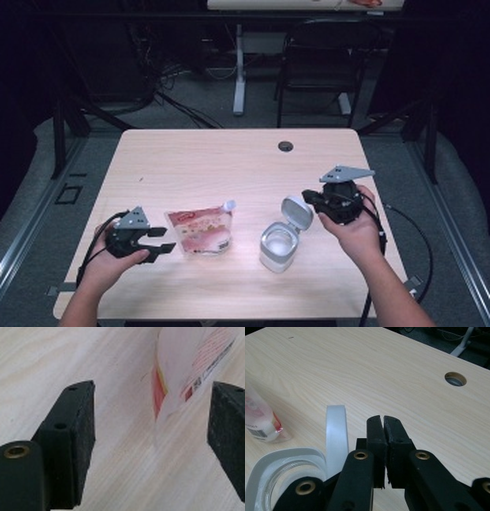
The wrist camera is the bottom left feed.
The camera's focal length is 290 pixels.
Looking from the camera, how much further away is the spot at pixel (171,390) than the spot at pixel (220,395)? 3.4 cm
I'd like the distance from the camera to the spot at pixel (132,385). 20.4 cm
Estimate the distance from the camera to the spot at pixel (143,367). 21.0 cm
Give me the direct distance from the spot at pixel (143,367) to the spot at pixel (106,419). 4.9 cm
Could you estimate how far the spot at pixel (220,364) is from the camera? 21.3 cm
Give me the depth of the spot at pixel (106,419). 19.4 cm
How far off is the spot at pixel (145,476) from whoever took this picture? 17.9 cm
